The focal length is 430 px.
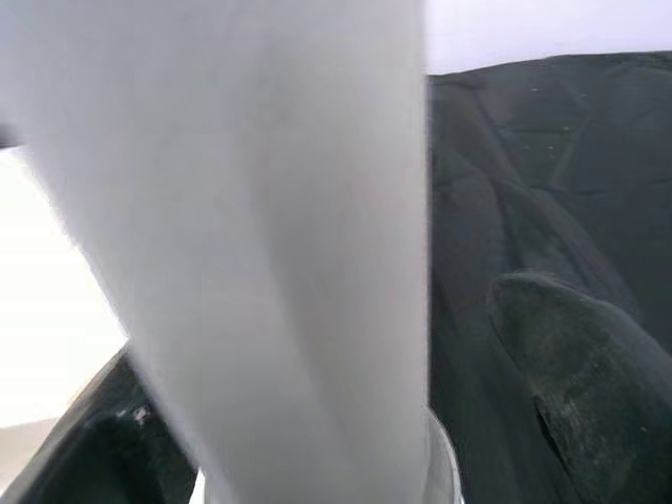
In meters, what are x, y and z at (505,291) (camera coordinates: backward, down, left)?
(-0.093, 0.010, -0.037)

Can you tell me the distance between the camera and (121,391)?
0.218 ft

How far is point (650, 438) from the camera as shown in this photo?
0.058 m

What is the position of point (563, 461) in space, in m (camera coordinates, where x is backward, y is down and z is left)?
(-0.075, 0.038, -0.041)

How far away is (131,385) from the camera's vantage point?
2.68 inches

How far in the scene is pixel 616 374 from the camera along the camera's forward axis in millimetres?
64

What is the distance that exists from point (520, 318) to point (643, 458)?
0.031 m

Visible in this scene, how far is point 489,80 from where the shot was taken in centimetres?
40.0

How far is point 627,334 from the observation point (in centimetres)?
6.7

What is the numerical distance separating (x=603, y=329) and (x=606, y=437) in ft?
0.054

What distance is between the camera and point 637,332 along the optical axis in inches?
2.68

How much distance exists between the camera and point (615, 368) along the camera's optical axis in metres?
0.065

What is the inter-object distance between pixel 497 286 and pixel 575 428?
35 millimetres

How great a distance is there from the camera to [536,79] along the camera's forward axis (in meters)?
0.394

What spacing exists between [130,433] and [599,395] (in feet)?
0.241

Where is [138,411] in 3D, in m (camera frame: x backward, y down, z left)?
(-0.067, 0.026, 0.032)

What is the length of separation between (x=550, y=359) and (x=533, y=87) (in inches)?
14.62
